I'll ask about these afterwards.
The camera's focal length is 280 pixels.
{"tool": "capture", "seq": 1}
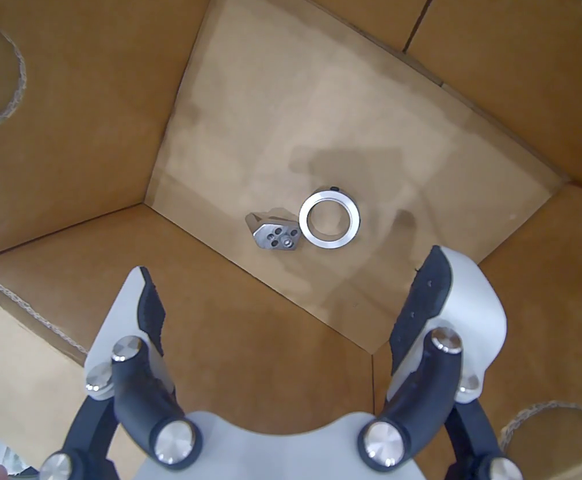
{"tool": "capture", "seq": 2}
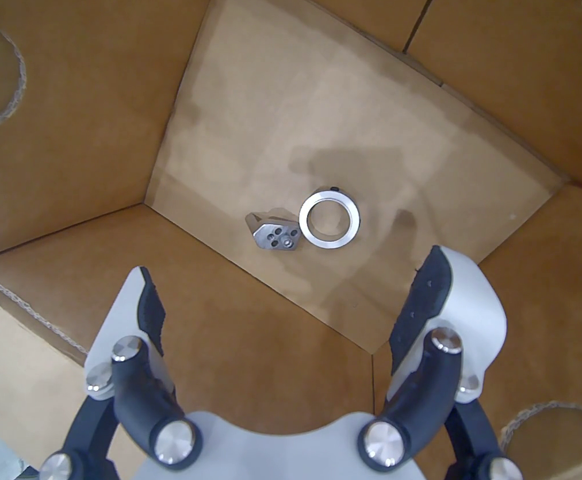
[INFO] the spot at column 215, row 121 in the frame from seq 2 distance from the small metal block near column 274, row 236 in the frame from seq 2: 11.2cm
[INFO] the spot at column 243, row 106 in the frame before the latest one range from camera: 22.9cm
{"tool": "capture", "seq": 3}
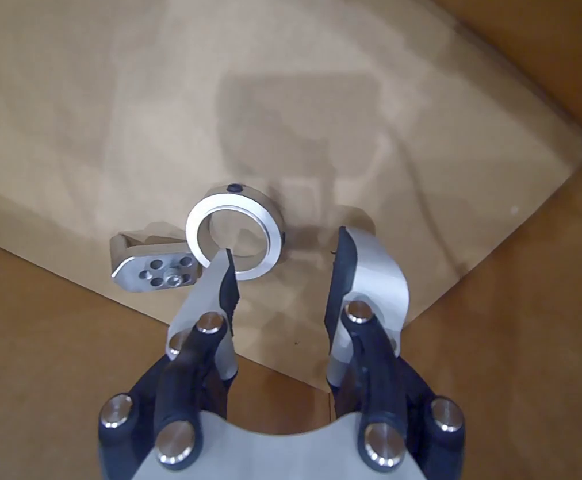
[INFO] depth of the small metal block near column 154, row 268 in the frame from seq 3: 14.7cm
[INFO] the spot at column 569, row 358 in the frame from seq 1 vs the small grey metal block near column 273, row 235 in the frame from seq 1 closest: The spot at column 569, row 358 in the frame from seq 1
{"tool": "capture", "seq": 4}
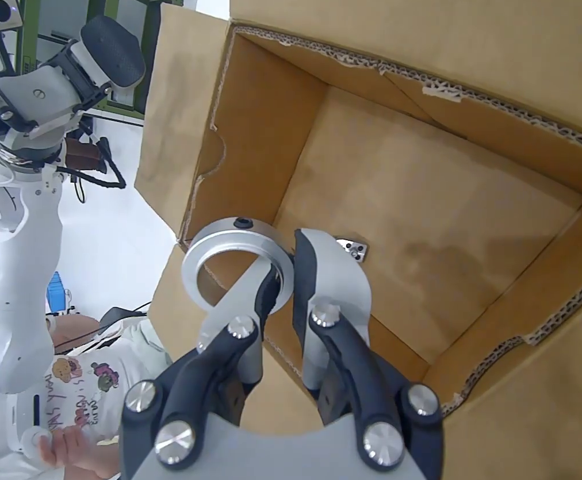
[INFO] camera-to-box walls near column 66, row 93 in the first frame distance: 15.3cm
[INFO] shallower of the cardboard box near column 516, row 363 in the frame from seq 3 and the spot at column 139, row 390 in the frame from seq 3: The spot at column 139, row 390 in the frame from seq 3
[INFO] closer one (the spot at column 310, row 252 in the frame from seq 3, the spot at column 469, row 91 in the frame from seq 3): The spot at column 469, row 91 in the frame from seq 3
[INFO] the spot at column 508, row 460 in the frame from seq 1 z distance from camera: 6.2cm
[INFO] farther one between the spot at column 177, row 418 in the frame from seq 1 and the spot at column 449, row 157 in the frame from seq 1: The spot at column 449, row 157 in the frame from seq 1
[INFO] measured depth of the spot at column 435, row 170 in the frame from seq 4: 28.3cm
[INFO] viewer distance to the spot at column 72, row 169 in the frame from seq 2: 18.7cm
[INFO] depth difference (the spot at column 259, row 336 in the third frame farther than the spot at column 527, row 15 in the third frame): 12.0cm
